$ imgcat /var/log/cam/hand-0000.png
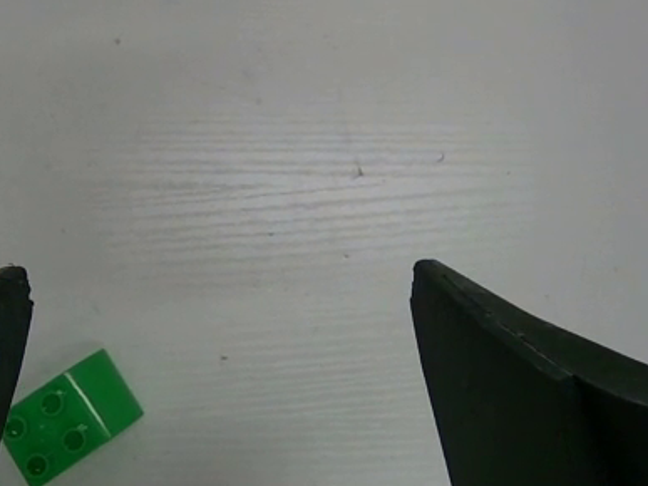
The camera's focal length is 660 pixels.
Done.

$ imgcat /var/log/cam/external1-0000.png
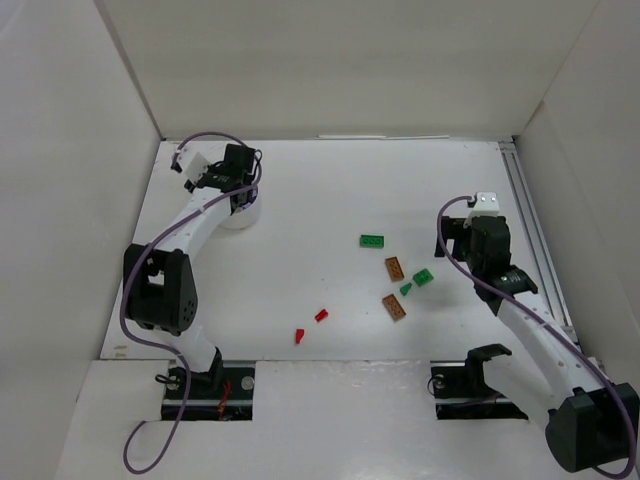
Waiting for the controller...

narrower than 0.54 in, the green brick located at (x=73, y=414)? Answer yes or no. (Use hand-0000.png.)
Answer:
no
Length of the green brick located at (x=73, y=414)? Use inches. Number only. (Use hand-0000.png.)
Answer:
2.0
